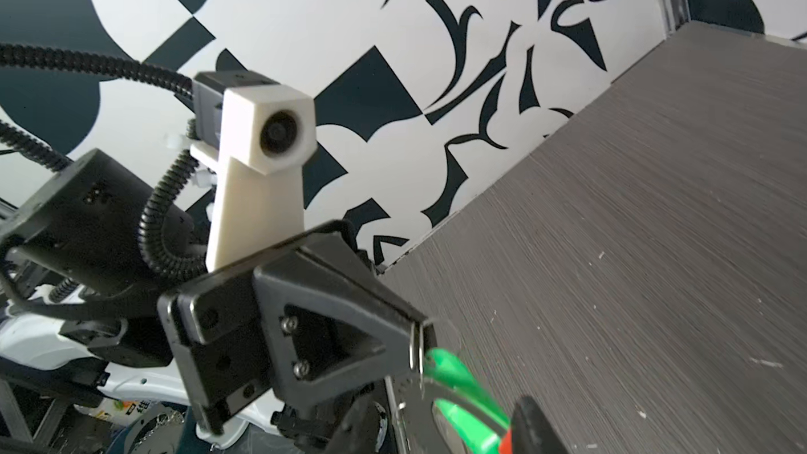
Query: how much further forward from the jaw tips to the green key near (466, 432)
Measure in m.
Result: 0.028
